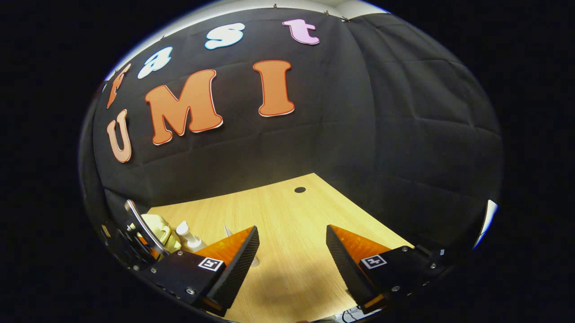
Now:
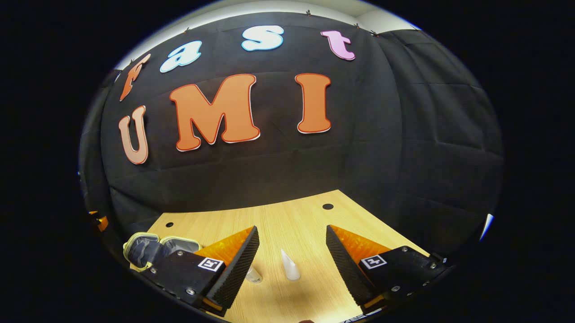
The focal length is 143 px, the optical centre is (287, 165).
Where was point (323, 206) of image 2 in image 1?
[295, 190]
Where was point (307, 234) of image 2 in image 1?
[274, 217]
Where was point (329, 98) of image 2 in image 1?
[290, 81]
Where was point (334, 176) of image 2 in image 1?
[305, 158]
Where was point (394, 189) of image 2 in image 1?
[373, 169]
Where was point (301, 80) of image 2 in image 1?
[259, 68]
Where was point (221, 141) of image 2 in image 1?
[189, 132]
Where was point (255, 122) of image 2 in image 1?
[217, 111]
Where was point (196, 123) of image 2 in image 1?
[167, 118]
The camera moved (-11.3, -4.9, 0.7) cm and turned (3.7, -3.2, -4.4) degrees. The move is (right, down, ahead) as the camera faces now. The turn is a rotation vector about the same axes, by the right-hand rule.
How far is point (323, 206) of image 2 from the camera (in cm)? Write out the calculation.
In image 1: (295, 190)
Lens distortion: too large to triangulate
Depth: about 64.9 cm
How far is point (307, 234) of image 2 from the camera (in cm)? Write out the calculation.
In image 1: (274, 217)
Lens distortion: too large to triangulate
Depth: about 47.6 cm
